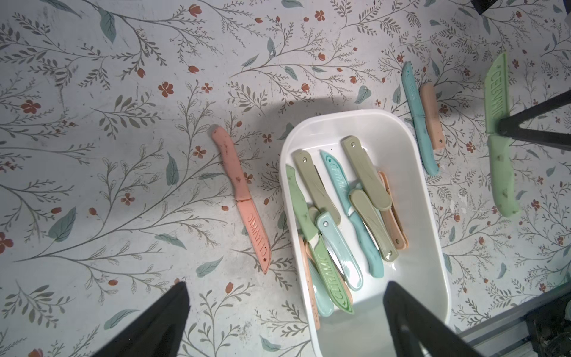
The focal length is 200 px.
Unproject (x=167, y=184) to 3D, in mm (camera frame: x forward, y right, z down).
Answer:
(225, -133, 7)

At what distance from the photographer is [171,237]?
0.221 meters

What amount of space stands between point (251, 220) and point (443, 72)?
1.275ft

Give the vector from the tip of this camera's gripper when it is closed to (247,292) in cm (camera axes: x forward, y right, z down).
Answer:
(13.7, -4.4, 7.4)

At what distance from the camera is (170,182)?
8.91 inches

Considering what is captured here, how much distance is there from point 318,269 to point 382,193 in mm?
123

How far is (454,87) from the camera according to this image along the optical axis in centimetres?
33.8

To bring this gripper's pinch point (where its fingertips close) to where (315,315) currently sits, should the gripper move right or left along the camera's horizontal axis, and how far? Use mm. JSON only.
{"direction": "right", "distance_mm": 34}

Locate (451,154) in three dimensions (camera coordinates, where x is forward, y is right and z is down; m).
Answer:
(0.321, 0.268, -0.035)

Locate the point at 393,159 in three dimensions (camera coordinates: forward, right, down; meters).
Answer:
(0.258, 0.139, -0.023)

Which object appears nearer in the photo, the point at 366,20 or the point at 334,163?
the point at 334,163

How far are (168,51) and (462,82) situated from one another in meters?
0.459

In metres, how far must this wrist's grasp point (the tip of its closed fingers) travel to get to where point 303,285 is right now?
0.100

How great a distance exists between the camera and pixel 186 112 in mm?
238

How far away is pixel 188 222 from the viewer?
0.226 metres

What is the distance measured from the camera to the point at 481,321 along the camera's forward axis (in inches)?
11.87

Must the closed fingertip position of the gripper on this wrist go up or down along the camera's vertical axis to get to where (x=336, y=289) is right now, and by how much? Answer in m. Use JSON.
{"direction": "down", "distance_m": 0.066}

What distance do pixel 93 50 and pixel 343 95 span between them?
0.307 meters

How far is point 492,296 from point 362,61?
0.396 metres

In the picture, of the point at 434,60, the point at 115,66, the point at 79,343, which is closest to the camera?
the point at 79,343

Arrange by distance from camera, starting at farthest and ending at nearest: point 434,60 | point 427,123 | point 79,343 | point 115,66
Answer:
point 434,60, point 427,123, point 115,66, point 79,343

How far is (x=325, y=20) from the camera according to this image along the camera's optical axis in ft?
0.970

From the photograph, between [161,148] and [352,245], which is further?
[352,245]

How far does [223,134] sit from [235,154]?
0.087ft

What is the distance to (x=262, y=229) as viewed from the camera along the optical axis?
0.789 feet

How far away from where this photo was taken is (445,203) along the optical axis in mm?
309
